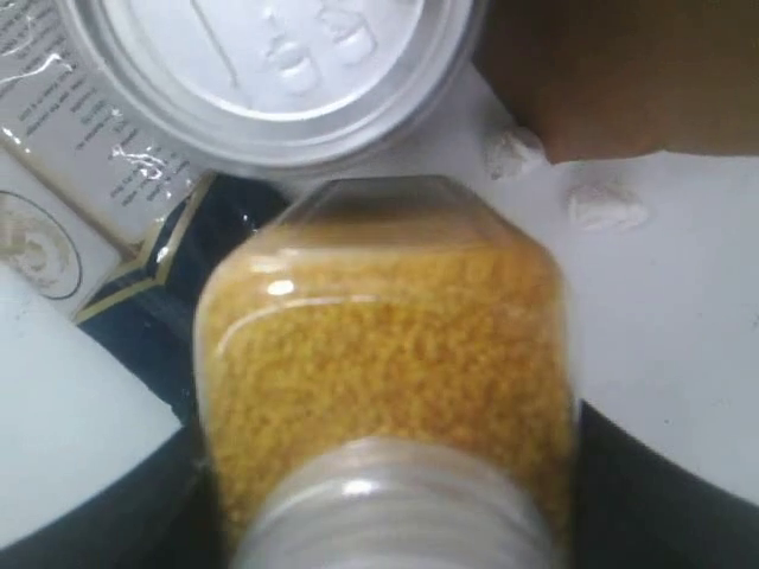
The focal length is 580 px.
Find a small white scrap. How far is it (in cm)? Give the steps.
Location: (599, 208)
Endpoints: (568, 207), (644, 207)
Size in pixels = 644 - 568 = 76 px
Real size ≈ 3.1 cm
Distance from the camera = focal length × real size / size in pixels = 580 × 3.1 / 76 = 23.7 cm
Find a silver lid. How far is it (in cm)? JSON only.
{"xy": [267, 85], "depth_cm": 10.2}
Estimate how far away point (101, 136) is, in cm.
19.6
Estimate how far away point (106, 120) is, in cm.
19.7
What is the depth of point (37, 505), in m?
0.258
